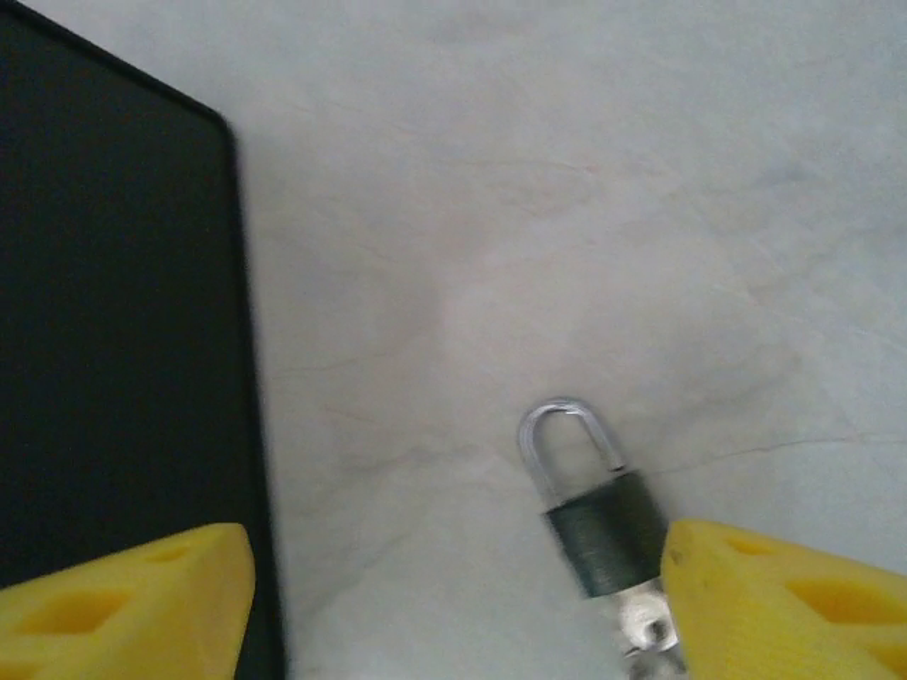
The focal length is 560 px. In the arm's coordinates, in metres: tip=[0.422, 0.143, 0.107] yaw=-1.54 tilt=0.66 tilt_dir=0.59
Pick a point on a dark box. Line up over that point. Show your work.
Dark box: at (114, 356)
Going straight down, the gripper lands at: (567, 472)
Gap right in the picture ≈ -0.131 m
Gap up in the picture ≈ 0.039 m
Picture right, in the arm's axes = (cos(yaw), sin(yaw)) = (cos(-1.54), sin(-1.54)) = (0.031, -1.000)
Picture up, in the arm's axes = (-sin(yaw), cos(yaw)) = (1.000, 0.031)
Move = gap right × picture right + gap up × picture up = -0.131 × (0.031, -1.000) + 0.039 × (1.000, 0.031) = (0.035, 0.132) m
Target = tip + move = (0.422, 0.143) + (0.035, 0.132) = (0.457, 0.275) m
Length of the move = √(0.035² + 0.132²) = 0.137 m
Lined up to begin with (within 0.02 m)? 0.137 ≥ 0.02, so no
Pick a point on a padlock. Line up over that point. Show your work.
Padlock: at (604, 530)
Going straight down, the gripper lands at: (567, 472)
Gap right in the picture ≈ 0.013 m
Gap up in the picture ≈ -0.014 m
Picture right, in the arm's axes = (cos(yaw), sin(yaw)) = (cos(-1.54), sin(-1.54)) = (0.031, -1.000)
Picture up, in the arm's axes = (-sin(yaw), cos(yaw)) = (1.000, 0.031)
Move = gap right × picture right + gap up × picture up = 0.013 × (0.031, -1.000) + (-0.014) × (1.000, 0.031) = (-0.014, -0.013) m
Target = tip + move = (0.422, 0.143) + (-0.014, -0.013) = (0.408, 0.130) m
Length of the move = √((-0.014)² + (-0.013)²) = 0.019 m
Lined up to begin with (within 0.02 m)? 0.019 < 0.02, so yes
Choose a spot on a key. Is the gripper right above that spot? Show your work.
Key: at (645, 624)
Going straight down, the gripper lands at: (567, 472)
Gap right in the picture ≈ 0.022 m
Gap up in the picture ≈ -0.046 m
Picture right, in the arm's axes = (cos(yaw), sin(yaw)) = (cos(-1.54), sin(-1.54)) = (0.031, -1.000)
Picture up, in the arm's axes = (-sin(yaw), cos(yaw)) = (1.000, 0.031)
Move = gap right × picture right + gap up × picture up = 0.022 × (0.031, -1.000) + (-0.046) × (1.000, 0.031) = (-0.045, -0.023) m
Target = tip + move = (0.422, 0.143) + (-0.045, -0.023) = (0.377, 0.120) m
Length of the move = √((-0.045)² + (-0.023)²) = 0.051 m
Lined up (within 0.02 m)? 0.051 ≥ 0.02, so no
